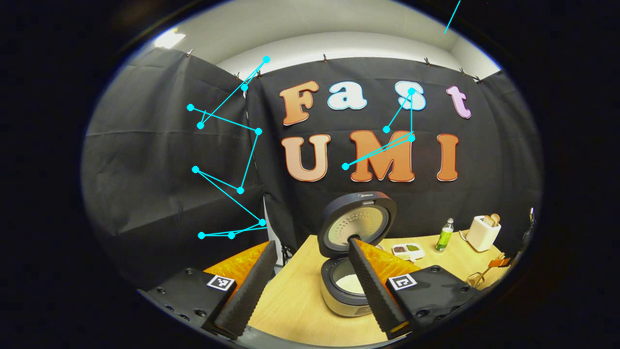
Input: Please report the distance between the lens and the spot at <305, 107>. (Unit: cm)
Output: roughly 89.4 cm
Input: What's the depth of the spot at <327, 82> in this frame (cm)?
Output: roughly 82.0 cm
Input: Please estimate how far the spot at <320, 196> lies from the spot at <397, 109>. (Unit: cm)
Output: roughly 74.8 cm
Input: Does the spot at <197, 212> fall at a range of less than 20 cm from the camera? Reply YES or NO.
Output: NO
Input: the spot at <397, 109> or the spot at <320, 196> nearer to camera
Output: the spot at <397, 109>
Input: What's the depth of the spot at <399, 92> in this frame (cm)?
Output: roughly 66.4 cm
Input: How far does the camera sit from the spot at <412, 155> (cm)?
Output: roughly 69.6 cm
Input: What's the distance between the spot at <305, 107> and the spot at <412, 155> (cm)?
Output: roughly 71.4 cm
